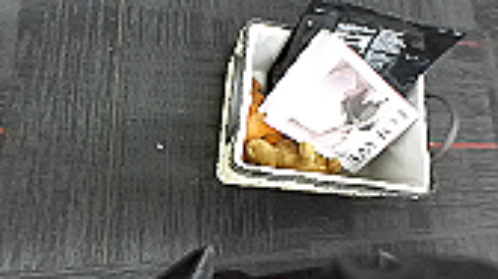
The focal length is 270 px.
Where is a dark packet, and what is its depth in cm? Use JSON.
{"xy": [372, 40], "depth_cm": 44.7}
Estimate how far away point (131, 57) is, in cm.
57.5
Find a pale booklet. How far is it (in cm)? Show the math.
Position in the image: (336, 111)
Opposite edges: (305, 142), (372, 71)
Span in pixels = sqrt((372 - 305)**2 + (142 - 71)**2) = 98 px
True span ~ 16.6 cm
Depth = focal length * true span / span in pixels = 270 * 16.6 / 98 = 45.7 cm
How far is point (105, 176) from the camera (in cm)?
52.5
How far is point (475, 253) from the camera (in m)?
0.703
